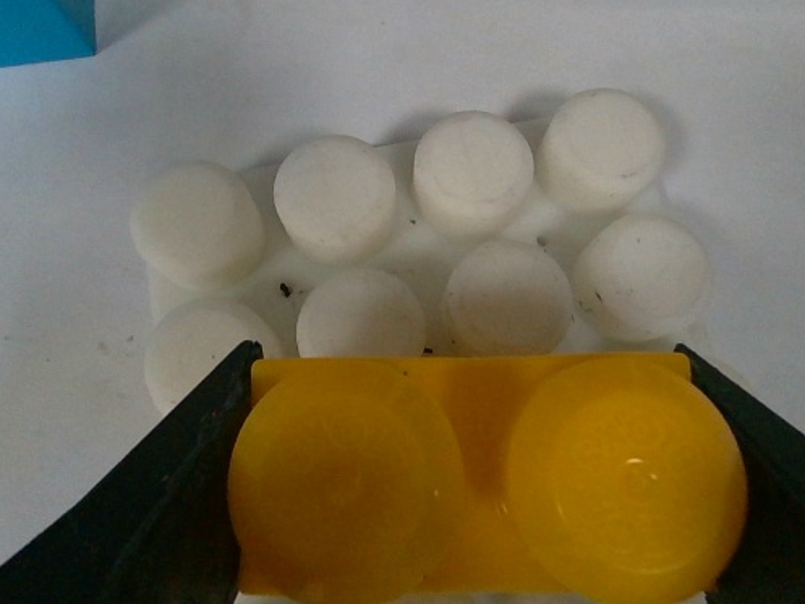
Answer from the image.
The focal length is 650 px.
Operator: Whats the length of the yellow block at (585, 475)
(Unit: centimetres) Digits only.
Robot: 5.7
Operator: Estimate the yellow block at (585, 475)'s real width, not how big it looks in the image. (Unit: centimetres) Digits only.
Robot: 2.9
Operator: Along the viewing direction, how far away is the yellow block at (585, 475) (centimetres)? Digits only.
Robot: 6.9
